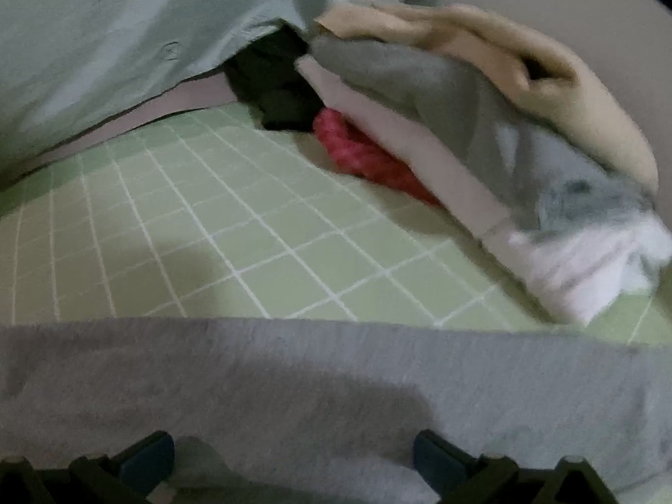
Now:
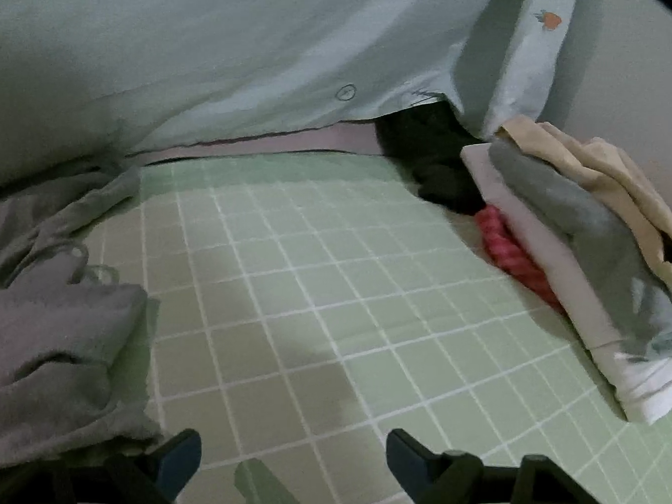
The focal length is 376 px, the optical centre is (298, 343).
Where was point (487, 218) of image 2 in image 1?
[321, 123]
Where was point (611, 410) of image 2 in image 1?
[524, 314]
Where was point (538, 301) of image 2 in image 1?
[404, 198]
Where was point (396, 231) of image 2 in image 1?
[223, 171]
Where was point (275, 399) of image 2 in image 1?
[54, 385]
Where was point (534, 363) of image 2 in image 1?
[387, 272]
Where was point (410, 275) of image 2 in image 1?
[225, 212]
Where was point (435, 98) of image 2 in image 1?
[272, 25]
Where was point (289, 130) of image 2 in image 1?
[127, 108]
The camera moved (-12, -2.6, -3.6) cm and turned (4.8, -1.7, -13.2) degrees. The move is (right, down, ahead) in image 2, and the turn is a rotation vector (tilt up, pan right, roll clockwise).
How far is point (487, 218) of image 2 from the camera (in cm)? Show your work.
Same point in image 1: (321, 123)
Lens distortion: too large to triangulate
Depth by eye ≈ 32.7 cm
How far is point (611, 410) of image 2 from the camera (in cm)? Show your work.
Same point in image 1: (524, 314)
Lens distortion: too large to triangulate
Depth by eye ≈ 22.7 cm
